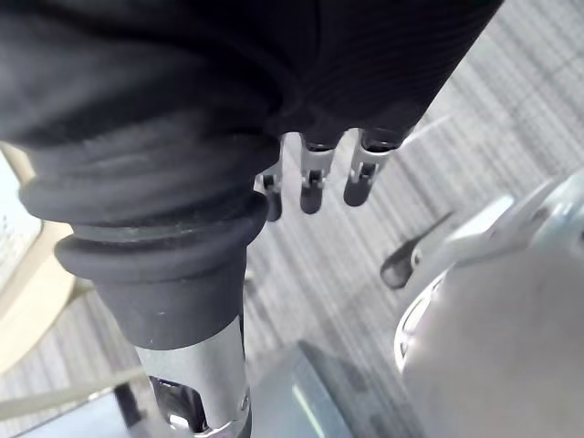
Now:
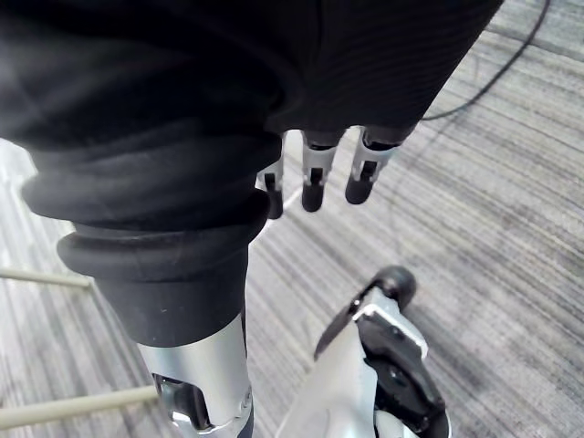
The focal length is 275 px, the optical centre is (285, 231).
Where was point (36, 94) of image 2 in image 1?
on the gripper
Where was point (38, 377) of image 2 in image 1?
hidden
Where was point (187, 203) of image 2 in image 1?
on the gripper
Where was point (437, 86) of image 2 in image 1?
on the gripper
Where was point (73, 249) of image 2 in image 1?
on the gripper
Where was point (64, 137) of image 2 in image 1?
on the gripper
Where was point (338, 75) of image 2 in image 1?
on the gripper
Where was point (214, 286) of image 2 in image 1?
on the gripper
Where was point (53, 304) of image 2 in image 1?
hidden
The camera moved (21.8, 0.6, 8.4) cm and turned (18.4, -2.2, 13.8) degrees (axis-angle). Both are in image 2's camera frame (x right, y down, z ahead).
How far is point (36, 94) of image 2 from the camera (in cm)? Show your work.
Match in image 1: it moves with the camera, so can't triangulate
Depth ≈ 3.9 cm
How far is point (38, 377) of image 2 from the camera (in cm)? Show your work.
Match in image 1: hidden, so can't triangulate
Depth ≈ 72.9 cm
